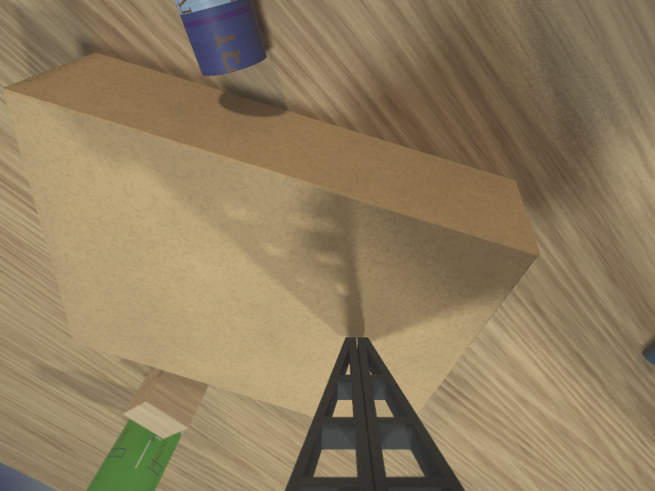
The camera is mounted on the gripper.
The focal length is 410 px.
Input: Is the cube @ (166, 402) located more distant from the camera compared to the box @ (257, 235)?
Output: yes
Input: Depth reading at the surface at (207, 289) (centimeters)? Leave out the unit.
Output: 18.2
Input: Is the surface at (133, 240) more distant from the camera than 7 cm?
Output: yes
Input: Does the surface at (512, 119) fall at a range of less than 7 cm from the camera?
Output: no
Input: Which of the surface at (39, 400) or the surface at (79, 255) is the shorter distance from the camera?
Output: surface at (79, 255)
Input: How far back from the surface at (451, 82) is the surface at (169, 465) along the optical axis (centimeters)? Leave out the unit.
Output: 29.6
